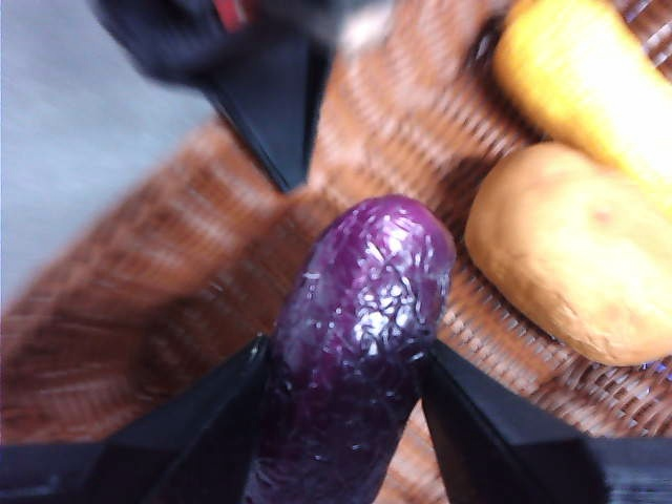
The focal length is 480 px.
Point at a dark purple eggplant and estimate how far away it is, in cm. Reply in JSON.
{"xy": [361, 337], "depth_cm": 10.2}
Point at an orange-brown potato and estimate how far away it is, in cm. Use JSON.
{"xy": [572, 258], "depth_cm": 15.7}
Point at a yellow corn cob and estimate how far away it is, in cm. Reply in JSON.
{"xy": [572, 75], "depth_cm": 18.5}
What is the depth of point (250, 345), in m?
0.120
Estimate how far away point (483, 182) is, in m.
0.188
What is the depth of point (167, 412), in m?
0.088
